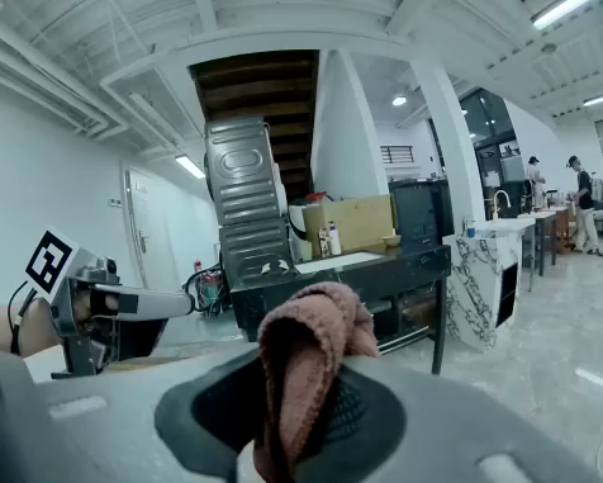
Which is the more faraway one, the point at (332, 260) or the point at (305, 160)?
The point at (305, 160).
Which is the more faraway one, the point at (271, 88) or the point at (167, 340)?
The point at (271, 88).
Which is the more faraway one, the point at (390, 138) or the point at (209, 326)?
The point at (390, 138).
